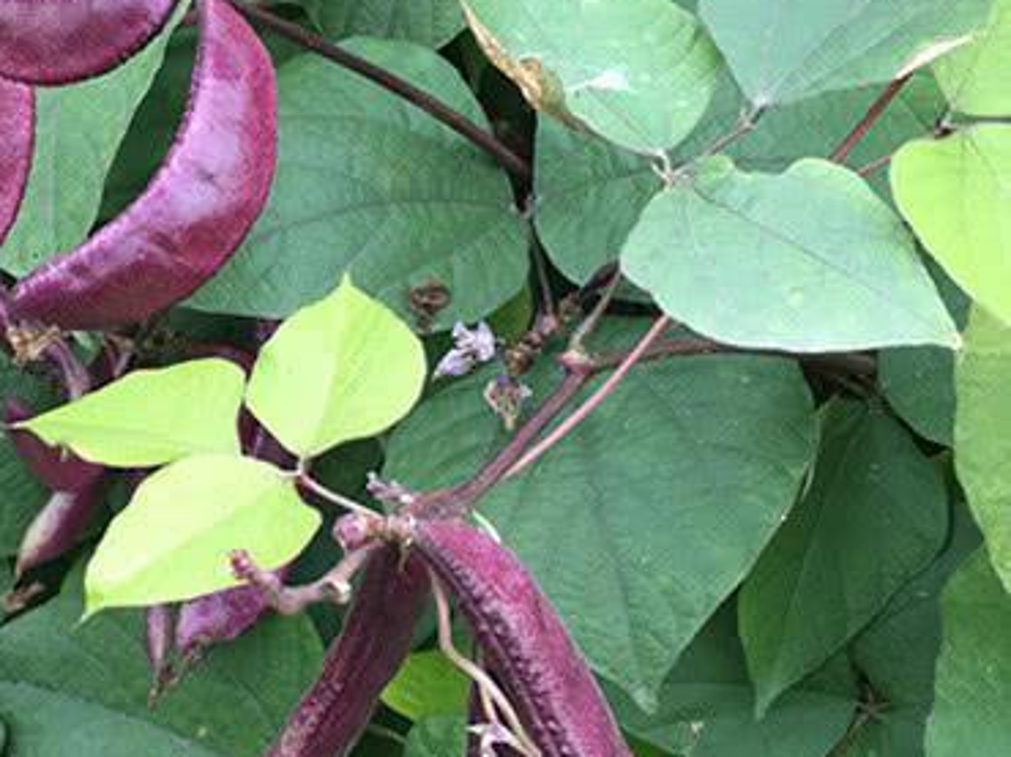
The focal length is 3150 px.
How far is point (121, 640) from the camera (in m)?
0.775
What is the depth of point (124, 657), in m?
0.774
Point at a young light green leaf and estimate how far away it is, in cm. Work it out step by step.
Location: (785, 260)
Edge pixels: (632, 230), (944, 304)
Apparent size = √((944 − 632)² + (304 − 230)²) = 321 px
Actual size ≈ 5.9 cm
Distance from the camera = focal length × actual size / apparent size = 3150 × 5.9 / 321 = 57.9 cm
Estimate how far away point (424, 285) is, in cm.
72.5
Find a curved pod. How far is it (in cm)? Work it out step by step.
Location: (176, 195)
Edge pixels: (88, 326), (266, 53)
Apparent size = √((266 − 88)² + (326 − 53)²) = 326 px
Actual size ≈ 6.6 cm
Distance from the camera = focal length × actual size / apparent size = 3150 × 6.6 / 326 = 63.8 cm
